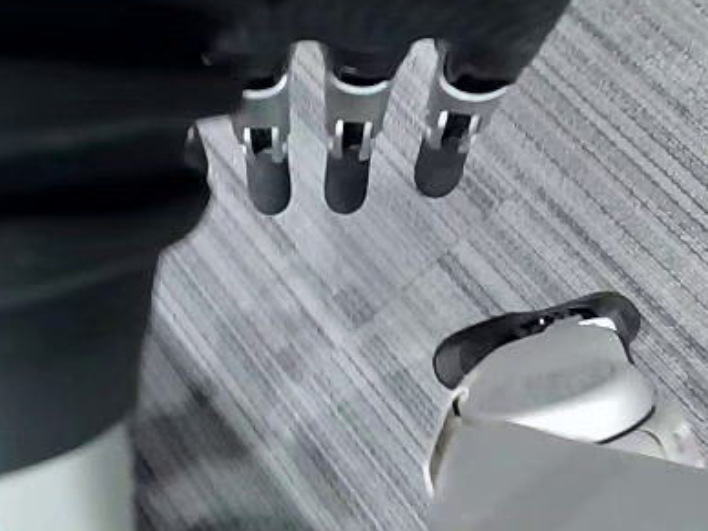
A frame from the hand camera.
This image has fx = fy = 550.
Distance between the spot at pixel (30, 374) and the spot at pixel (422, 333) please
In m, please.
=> approx 0.533 m
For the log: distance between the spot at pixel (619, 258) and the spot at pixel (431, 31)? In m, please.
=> About 0.538 m, straight-line.
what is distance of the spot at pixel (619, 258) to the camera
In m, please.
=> I'd estimate 0.569 m.
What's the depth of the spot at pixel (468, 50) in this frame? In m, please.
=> 0.101 m or so.
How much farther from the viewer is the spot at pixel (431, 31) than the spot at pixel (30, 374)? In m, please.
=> 0.025 m.
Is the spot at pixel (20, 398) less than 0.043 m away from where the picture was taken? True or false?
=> false
